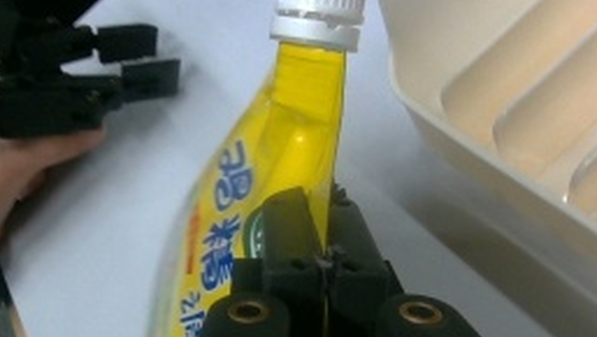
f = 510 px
1. point x=526, y=73 or point x=24, y=19 nearer to camera
Format: JSON
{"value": "point x=526, y=73"}
2. Estimate the camera's range to point x=214, y=324. Measure in metres. A rough figure will do. Format: JSON
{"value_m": 0.07}
3. ok so point x=68, y=194 and point x=500, y=5, which one is further away from the camera in this shot
Format: JSON
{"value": "point x=68, y=194"}
4. How far is point x=89, y=56 to point x=526, y=73 in metres? A rough figure will do. Format: JSON
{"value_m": 0.27}
5. Between point x=214, y=324 and point x=500, y=5, how far is it in metres? A rough figure will do. Format: JSON
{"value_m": 0.21}
6. Quick one: depth of point x=89, y=56 in metres? A rough figure will do. Format: JSON
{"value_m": 0.35}
7. Estimate the distance from the camera to point x=238, y=112. Measure in metres. A rough figure will do. Format: JSON
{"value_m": 0.31}
8. If you measured straight from point x=24, y=19 to point x=68, y=194 with a ruler, what would you get in metres? A rough figure will do. Format: JSON
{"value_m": 0.11}
